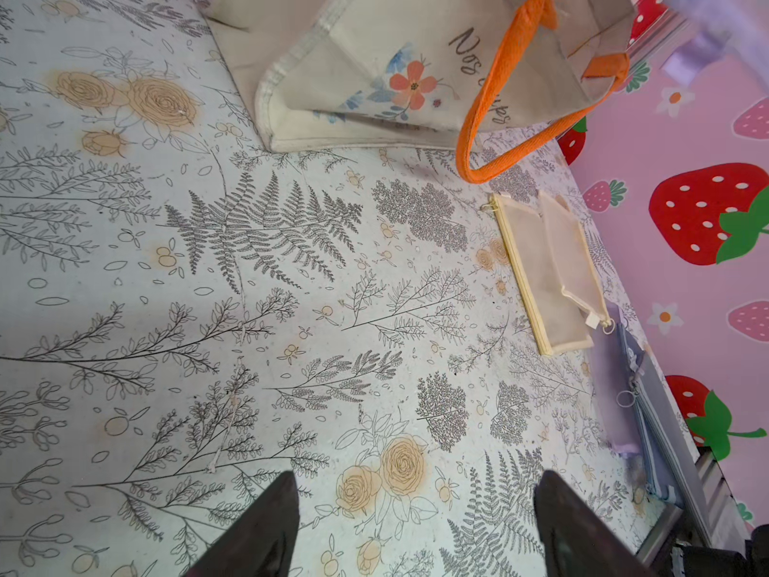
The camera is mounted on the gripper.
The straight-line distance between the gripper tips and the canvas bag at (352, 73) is 27.5 centimetres.
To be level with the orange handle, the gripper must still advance 29.2 centimetres.
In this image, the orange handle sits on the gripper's right.
